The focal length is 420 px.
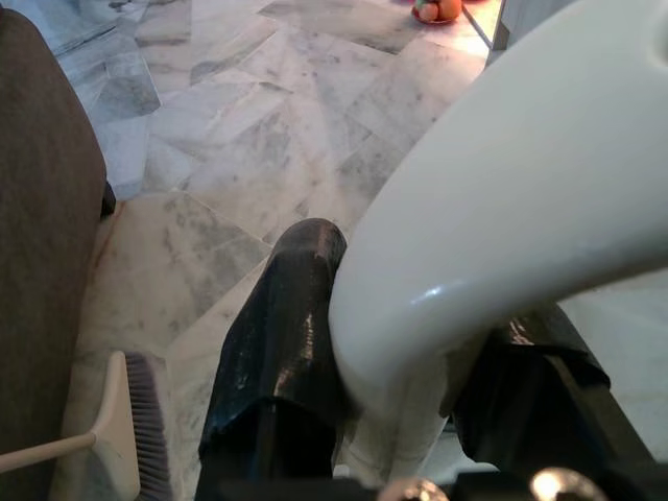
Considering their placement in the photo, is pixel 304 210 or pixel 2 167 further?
pixel 304 210

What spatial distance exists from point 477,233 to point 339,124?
1143 mm

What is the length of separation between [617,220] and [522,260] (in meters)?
0.014

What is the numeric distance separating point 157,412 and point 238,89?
0.948 m

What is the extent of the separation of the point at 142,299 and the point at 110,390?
25.5cm

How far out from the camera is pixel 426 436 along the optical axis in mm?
82

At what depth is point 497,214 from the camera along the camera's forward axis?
6.8 cm

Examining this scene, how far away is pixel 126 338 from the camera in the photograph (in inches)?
34.09

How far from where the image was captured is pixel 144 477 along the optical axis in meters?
0.663

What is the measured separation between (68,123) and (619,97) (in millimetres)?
977

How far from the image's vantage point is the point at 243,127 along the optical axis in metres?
1.197

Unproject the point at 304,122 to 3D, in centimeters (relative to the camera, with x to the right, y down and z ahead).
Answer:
(-8.4, -33.8, 118.4)

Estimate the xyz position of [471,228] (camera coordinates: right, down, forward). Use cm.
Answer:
(2.3, -0.3, 7.2)

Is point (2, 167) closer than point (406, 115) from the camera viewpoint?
Yes

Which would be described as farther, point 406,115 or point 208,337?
point 406,115

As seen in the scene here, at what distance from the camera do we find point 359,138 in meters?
1.127

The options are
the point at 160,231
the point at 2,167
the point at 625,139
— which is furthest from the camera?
the point at 160,231

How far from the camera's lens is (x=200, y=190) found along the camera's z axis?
1.077 metres

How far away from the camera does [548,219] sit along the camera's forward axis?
0.063 m

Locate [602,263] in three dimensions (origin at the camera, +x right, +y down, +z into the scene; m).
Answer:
(0.039, 0.003, 0.062)

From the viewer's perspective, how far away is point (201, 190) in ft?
3.533

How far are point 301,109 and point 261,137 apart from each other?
0.151 m

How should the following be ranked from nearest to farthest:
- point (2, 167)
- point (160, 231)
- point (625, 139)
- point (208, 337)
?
point (625, 139) → point (2, 167) → point (208, 337) → point (160, 231)
